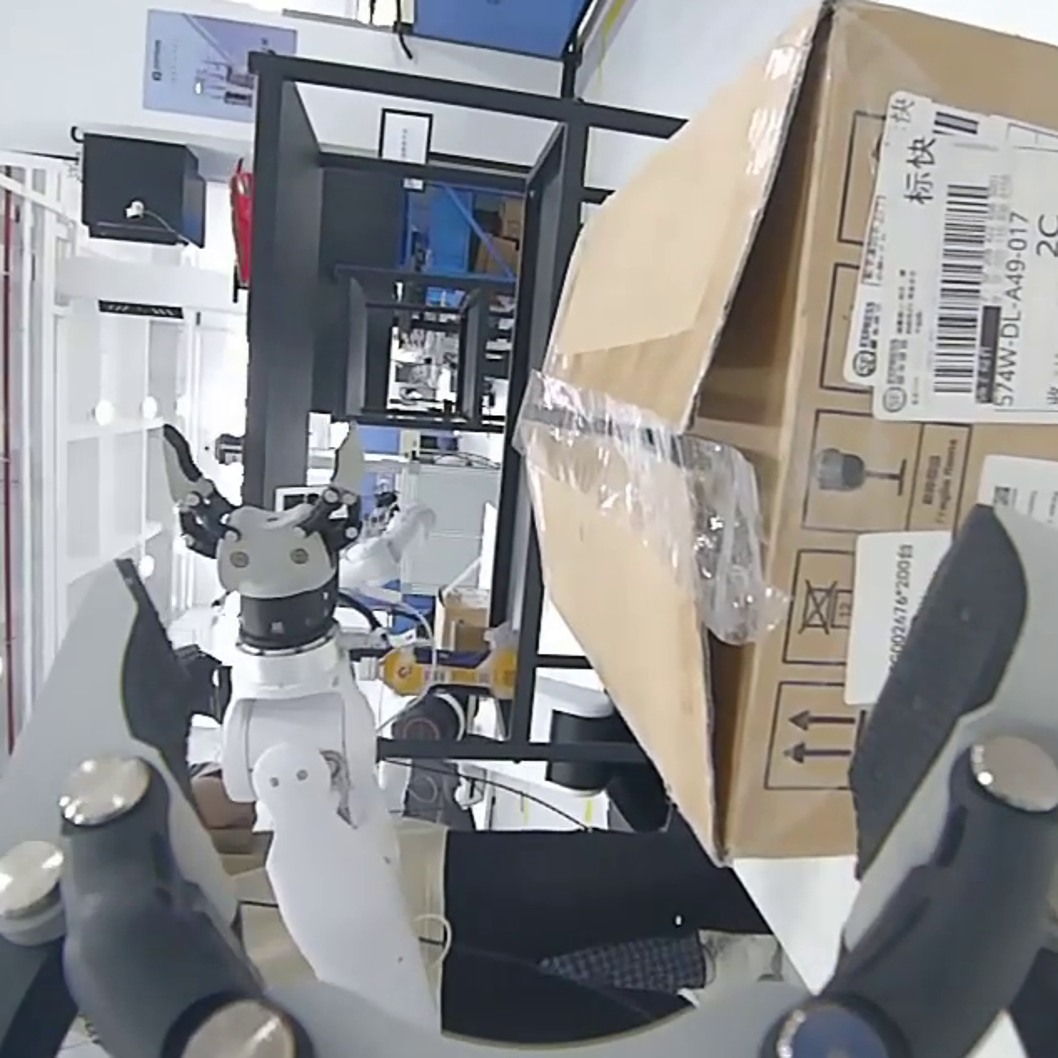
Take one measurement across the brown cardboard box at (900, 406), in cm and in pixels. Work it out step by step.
Real size ≈ 23.2 cm
Endpoints: (815, 853), (972, 28)
Apparent size = √((972 - 815)² + (853 - 28)²) = 840 px
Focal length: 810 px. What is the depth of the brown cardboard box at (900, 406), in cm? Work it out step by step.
Depth = focal length · real size / apparent size = 810 · 23.2 / 840 = 22.4 cm
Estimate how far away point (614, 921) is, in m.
0.927
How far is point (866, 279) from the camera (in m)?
0.214
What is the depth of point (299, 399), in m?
1.055
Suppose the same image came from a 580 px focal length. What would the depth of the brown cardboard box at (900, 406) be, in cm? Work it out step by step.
Depth = focal length · real size / apparent size = 580 · 23.2 / 840 = 16.0 cm
